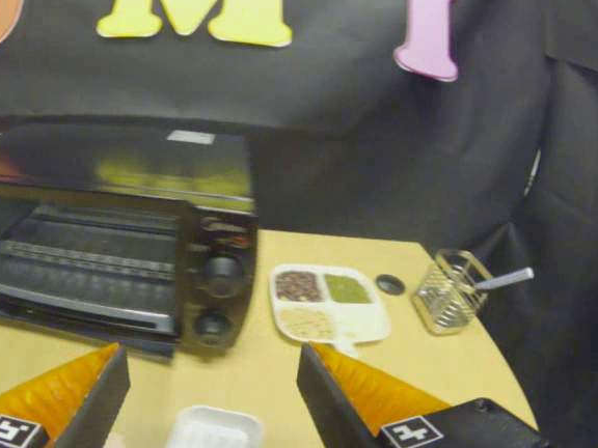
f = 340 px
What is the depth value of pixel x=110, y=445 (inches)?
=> Its depth is about 7.1in.
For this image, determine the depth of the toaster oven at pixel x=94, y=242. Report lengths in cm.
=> Somewhere near 38.0cm.
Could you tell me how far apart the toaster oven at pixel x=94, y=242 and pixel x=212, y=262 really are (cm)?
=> My estimate is 24.8cm.
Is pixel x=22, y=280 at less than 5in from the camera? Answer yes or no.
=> No.
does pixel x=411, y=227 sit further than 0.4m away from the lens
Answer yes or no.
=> Yes.
